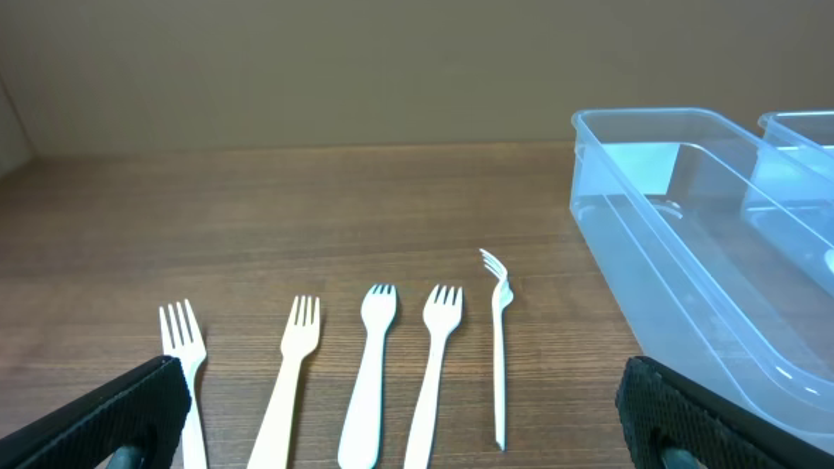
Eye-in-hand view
how far sideways is the white fork near (194, 355) from the tool tip
Report lengths in millimetres. No need to be exact. Answer: 148 mm left to line up with the white fork near (194, 355).
How far forward along the gripper's axis does the thin white utensil near (359, 441) sit relative to the gripper's fingertips in millimetres? No need to be exact. Answer: Around 106 mm to go.
Which direction and how far sideways to align the fingertips with the thin white utensil near (359, 441) in millimetres? No need to be exact. Answer: About 26 mm left.
Tell me the distance between the camera and the white fork near (194, 355). Report lengths in millimetres. No need to be exact. Answer: Roughly 319 mm.
